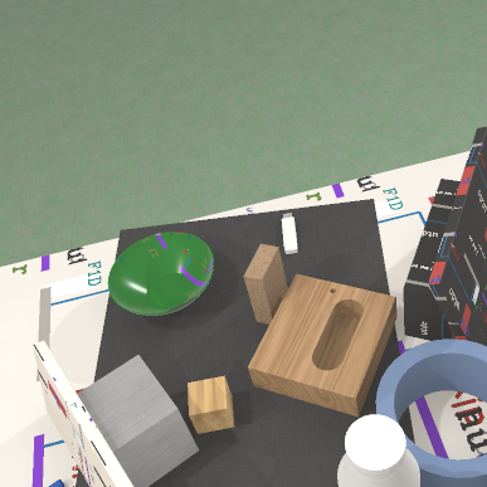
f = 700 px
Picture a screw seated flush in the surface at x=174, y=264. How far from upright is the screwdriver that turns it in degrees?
42
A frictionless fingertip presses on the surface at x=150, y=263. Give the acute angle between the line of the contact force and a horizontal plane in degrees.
45
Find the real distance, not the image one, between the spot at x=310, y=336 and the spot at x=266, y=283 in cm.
5.2
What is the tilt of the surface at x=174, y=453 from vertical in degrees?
0
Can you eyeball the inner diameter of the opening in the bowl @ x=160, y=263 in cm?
8.6
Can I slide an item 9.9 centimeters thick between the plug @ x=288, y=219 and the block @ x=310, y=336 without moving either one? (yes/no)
no
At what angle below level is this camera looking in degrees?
45
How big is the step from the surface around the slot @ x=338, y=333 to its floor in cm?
2.3
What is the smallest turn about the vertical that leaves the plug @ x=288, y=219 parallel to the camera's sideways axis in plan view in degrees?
88
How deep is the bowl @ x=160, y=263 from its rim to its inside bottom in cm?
2.6
